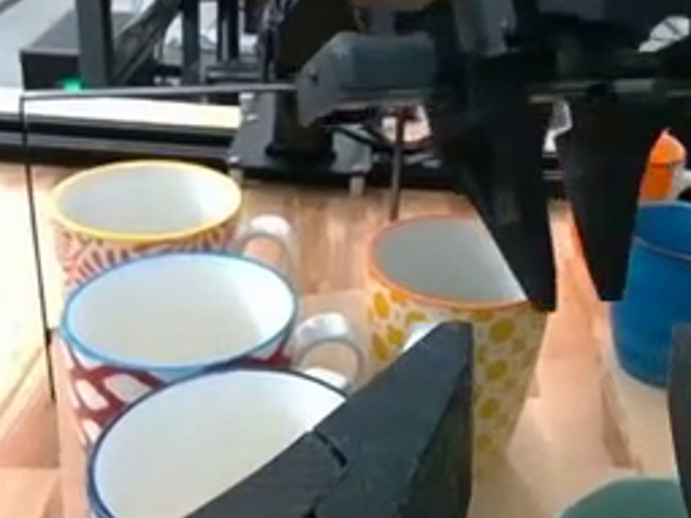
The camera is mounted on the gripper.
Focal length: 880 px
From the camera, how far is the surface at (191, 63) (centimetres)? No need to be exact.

The surface at (191, 63) sits about 288 centimetres away.

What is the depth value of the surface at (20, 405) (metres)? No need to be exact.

It's about 0.54 metres away.

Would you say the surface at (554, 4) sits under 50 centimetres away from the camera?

yes

